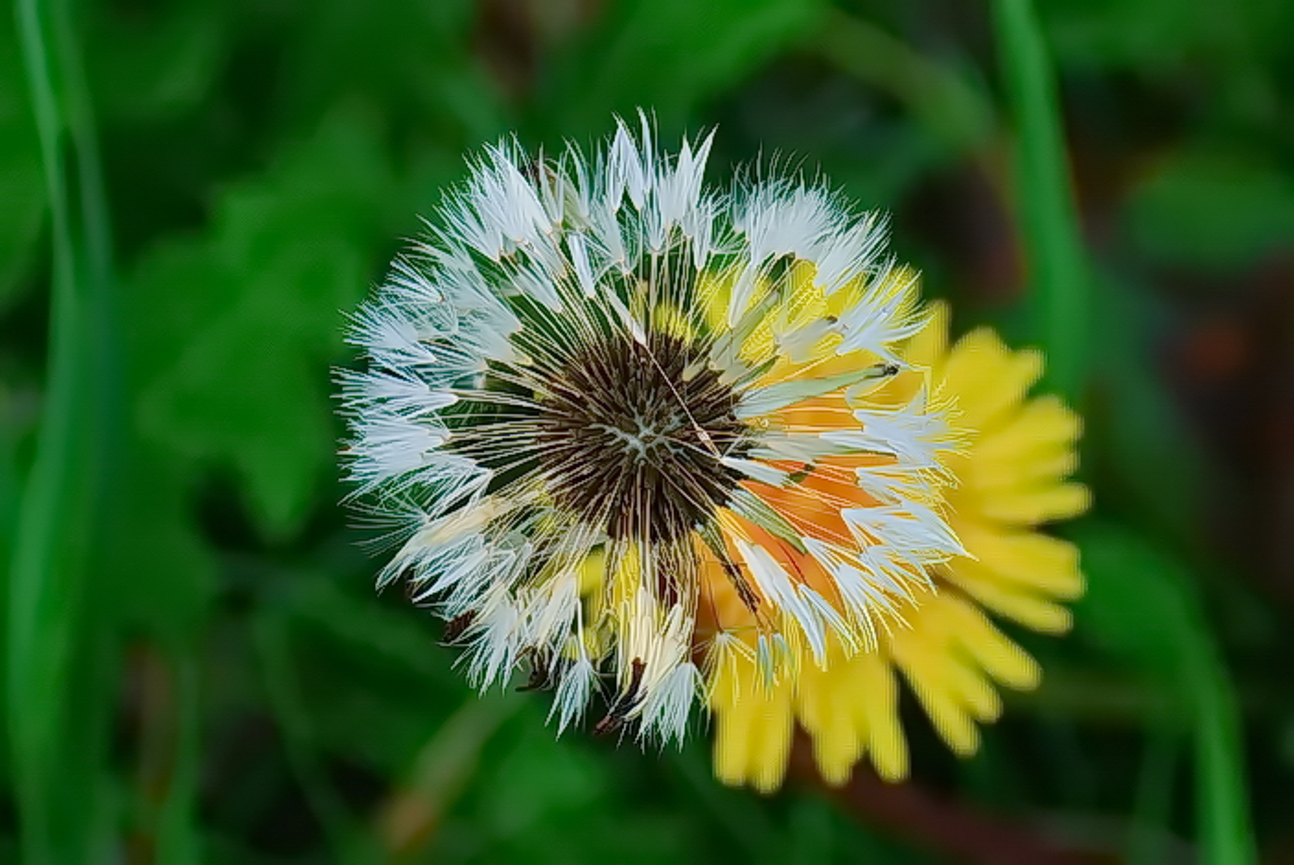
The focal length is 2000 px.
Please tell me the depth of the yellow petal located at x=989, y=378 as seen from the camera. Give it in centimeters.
Roughly 14.7 cm.
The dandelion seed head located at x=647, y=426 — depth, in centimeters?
I'd say 12.9 cm.
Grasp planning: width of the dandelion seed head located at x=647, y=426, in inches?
I'd put it at 1.6 in.
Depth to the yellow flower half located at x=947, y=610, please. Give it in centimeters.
I'd estimate 14.5 cm.
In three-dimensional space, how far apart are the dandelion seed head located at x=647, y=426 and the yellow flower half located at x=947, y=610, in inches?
1.2 in
